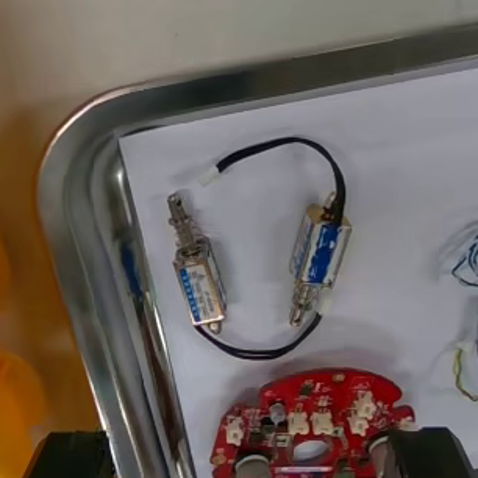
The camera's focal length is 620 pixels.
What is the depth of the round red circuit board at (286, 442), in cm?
28.8
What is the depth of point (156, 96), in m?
0.197
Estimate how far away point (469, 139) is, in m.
0.253
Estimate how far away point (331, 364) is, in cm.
27.6
